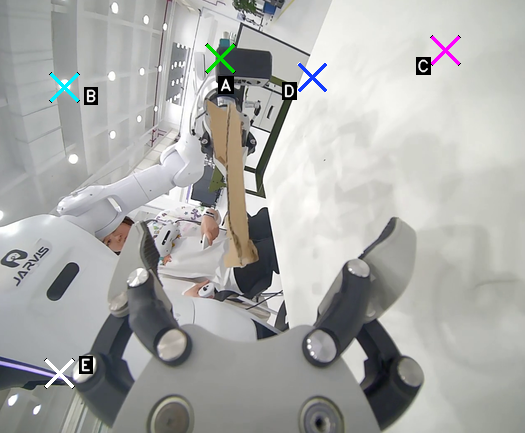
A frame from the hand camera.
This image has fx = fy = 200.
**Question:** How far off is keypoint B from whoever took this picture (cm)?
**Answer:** 335.1 centimetres

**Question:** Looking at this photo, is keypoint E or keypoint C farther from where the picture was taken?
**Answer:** keypoint E

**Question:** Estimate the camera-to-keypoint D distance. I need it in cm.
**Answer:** 47.2 centimetres

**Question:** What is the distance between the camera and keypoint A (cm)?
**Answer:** 20.6 centimetres

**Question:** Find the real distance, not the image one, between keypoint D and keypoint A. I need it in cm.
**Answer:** 36.4 centimetres

